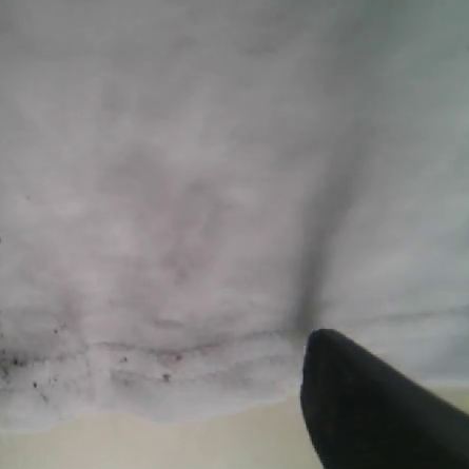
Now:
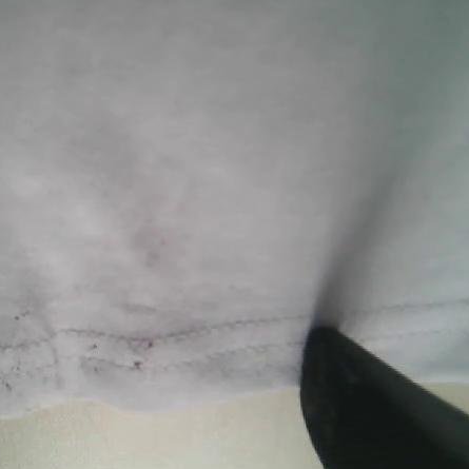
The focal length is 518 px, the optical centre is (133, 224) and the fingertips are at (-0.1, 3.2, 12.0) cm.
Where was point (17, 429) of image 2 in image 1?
[50, 443]
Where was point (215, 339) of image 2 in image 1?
[236, 351]
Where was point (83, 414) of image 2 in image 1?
[112, 428]
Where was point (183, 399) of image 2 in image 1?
[208, 409]
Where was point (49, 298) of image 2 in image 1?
[85, 313]
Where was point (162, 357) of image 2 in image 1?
[190, 370]
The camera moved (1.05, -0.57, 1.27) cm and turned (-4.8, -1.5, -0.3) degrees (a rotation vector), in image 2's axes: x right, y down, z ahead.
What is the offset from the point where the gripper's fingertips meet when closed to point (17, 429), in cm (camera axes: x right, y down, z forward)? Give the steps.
Same point in image 1: (50, 443)
Lens distortion: small
Without the rotation = (50, 443) rotated by (4.8, 1.5, 0.3) degrees = (65, 392)
Shift in x = 65 - 17 = 48 px
Pixels from centre = 65 - 133 = -68 px
Depth = (focal length * move right - pixels from centre * move ahead) / shift = (518 * 1.05 - (-68) * 1.27) / 48 = (543.9 - (-86.36)) / 48 = 630.26 / 48 = 13.1 cm
Right of the camera = (x - centre x) * depth / focal length = (17 - 133) * 13.1 / 518 = -2.9 cm
Down from the camera = (y - centre y) * depth / focal length = (429 - 224) * 13.1 / 518 = 5.2 cm
Offset = (right, down, depth) - fingertips = (-2.9, 5.2, 13.1) - (-0.1, 3.2, 12.0) = (-2.8, 2.0, 1.1) cm
Between the fingers? no
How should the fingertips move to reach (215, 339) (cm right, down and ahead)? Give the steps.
Same point in image 1: (236, 351)
Lens distortion: small
Without the rotation = (236, 351) rotated by (4.8, 1.5, 0.3) degrees = (248, 307)
Shift in x = 248 - 215 = 33 px
Pixels from centre = 248 - 133 = 115 px
Depth = (focal length * move right - pixels from centre * move ahead) / shift = (518 * 1.05 - 115 * 1.27) / 33 = (543.9 - 146.05) / 33 = 397.85 / 33 = 12.1 cm
Right of the camera = (x - centre x) * depth / focal length = (215 - 133) * 12.1 / 518 = 1.9 cm
Down from the camera = (y - centre y) * depth / focal length = (339 - 224) * 12.1 / 518 = 2.7 cm
Offset = (right, down, depth) - fingertips = (1.9, 2.7, 12.1) - (-0.1, 3.2, 12.0) = (2.0, -0.5, 0.1) cm
Between the fingers? yes
